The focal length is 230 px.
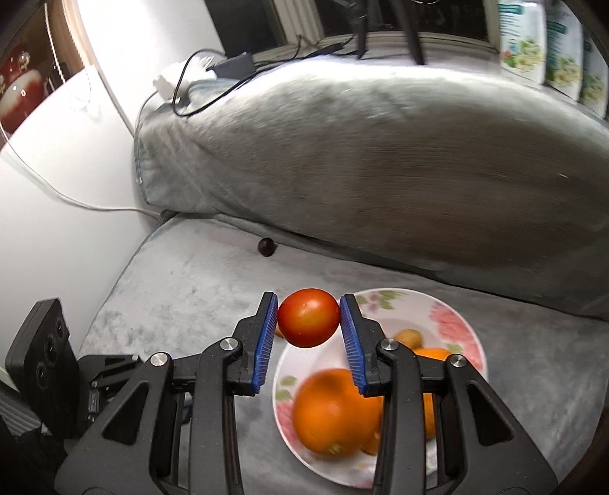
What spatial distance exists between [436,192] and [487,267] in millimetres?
106

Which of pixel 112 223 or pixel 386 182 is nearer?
pixel 386 182

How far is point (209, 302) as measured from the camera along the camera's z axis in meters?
0.283

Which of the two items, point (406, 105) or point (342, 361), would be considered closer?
point (406, 105)

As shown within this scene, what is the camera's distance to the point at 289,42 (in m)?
0.668

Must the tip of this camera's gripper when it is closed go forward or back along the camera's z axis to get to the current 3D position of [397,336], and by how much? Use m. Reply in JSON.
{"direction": "forward", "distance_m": 0.050}

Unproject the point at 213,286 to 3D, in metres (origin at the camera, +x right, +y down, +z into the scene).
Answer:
(-0.126, 0.063, 0.298)

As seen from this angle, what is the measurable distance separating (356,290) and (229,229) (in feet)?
0.735

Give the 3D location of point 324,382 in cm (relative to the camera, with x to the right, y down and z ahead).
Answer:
(1.3, 9.7, 14.0)

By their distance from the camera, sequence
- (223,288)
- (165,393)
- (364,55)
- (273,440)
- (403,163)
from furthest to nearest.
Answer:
(223,288) → (364,55) → (273,440) → (403,163) → (165,393)

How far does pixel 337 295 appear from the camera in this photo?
0.802ft

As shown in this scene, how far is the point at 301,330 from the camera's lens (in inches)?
4.55

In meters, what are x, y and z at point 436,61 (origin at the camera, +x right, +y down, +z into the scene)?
(0.140, -0.192, 0.166)

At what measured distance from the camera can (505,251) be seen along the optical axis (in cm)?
14.5

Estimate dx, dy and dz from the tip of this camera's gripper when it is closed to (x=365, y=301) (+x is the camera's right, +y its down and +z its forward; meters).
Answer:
(0.054, 0.020, 0.075)

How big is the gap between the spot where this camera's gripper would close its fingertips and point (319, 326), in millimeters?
16

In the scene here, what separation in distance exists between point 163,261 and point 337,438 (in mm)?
385

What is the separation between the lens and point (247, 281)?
289 millimetres

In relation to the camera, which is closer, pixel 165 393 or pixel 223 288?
pixel 165 393

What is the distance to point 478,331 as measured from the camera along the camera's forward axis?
17.1 cm

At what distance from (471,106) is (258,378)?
16.9 cm

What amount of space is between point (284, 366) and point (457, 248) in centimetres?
18.2

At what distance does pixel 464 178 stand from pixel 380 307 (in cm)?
13.3

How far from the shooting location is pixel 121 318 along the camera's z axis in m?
0.300

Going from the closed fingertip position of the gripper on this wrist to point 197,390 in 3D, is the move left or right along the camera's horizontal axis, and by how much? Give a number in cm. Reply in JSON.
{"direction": "left", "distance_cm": 3.3}

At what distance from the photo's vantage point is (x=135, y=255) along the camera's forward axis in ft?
1.313

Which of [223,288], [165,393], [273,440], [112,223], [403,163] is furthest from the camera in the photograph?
[112,223]
